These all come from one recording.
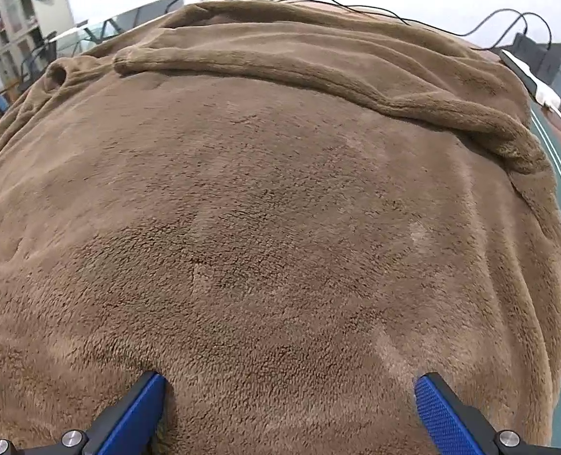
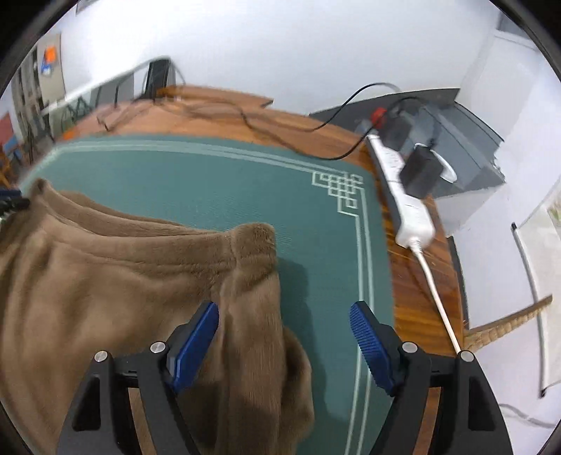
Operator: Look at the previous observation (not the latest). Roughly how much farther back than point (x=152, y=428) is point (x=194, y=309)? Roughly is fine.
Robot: 32 millimeters.
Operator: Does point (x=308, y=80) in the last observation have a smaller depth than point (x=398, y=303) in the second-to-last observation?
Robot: No.
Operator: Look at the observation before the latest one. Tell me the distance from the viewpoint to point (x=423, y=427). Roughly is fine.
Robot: 83 millimeters.
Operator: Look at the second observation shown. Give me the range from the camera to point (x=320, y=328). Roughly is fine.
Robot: 178 millimeters.
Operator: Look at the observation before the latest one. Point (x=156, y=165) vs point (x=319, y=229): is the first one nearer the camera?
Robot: No.
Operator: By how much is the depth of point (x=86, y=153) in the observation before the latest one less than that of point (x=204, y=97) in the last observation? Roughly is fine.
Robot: 920 millimeters.
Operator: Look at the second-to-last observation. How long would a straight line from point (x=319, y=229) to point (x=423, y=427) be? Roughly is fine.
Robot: 94 millimeters.
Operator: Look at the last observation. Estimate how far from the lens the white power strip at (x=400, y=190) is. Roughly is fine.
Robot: 271 millimeters.
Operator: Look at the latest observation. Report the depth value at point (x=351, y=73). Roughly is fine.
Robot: 1109 millimeters.
